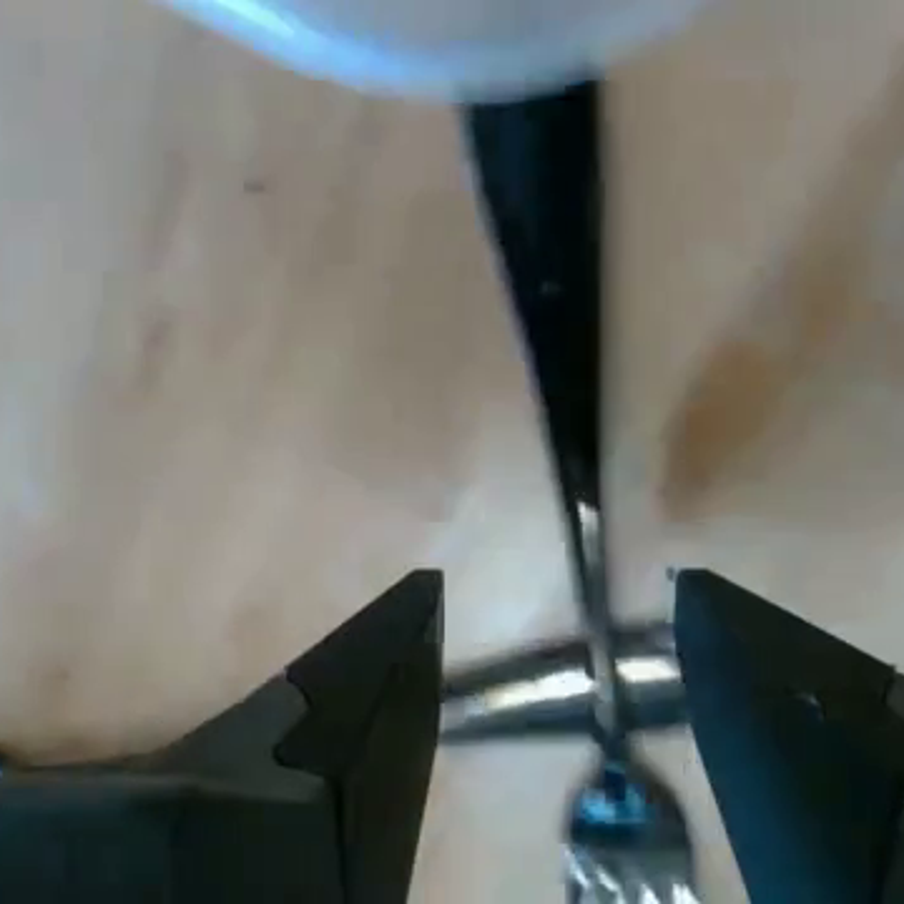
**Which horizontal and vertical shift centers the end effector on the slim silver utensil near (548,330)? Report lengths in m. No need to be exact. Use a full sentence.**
Lining up the fingers on the slim silver utensil near (548,330) means moving them 0.00 m left and 0.03 m up.

